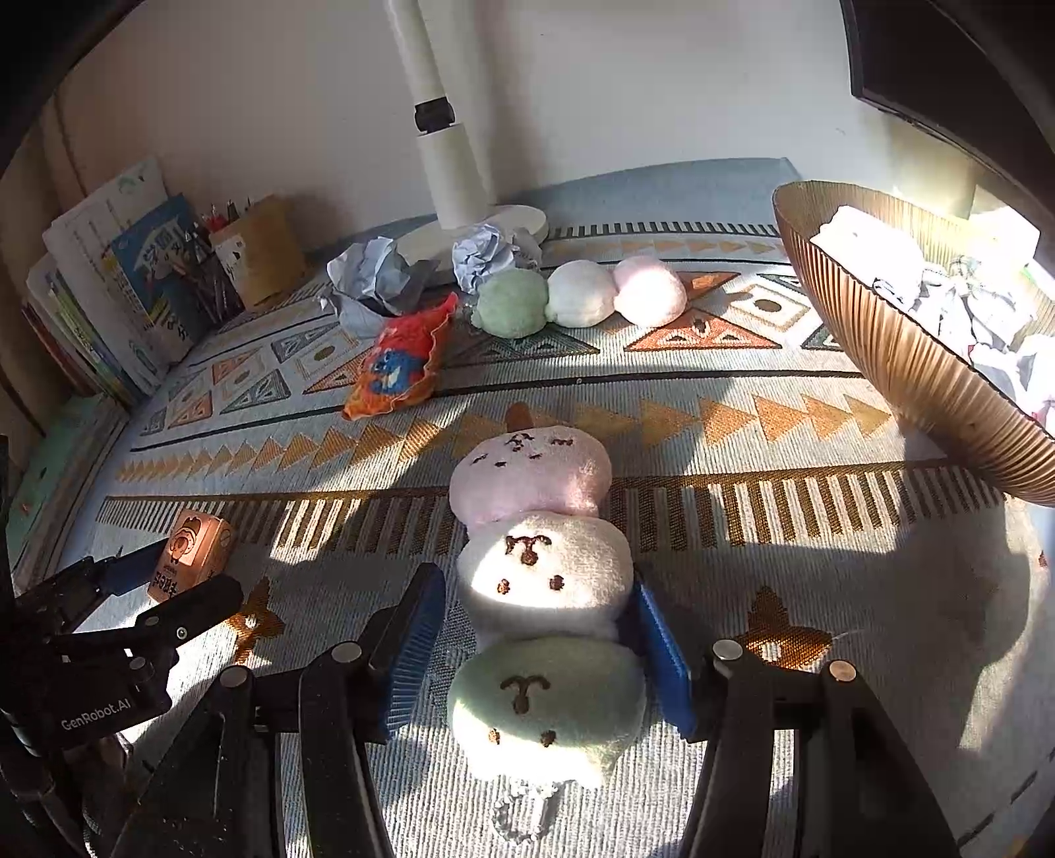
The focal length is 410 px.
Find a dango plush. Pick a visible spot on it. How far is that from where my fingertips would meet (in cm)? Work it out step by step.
Where the fingertips would meet: at (535, 580), depth ~ 12.9 cm
Dango plush: at (541, 588), depth ~ 9.7 cm
Ahead = object depth - fingertip depth = 9.7 - 12.9 = -3.2 cm
Right of the fingertips ~ 0.1 cm
Down from the fingertips ~ -0.7 cm
Distance = sqrt(ahead**2 + right**2 + down**2) = sqrt((-3.2)**2 + 0.1**2 + (-0.7)**2) = 3.3 cm
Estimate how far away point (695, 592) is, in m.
0.117
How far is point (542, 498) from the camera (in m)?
0.116
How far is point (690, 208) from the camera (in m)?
0.299
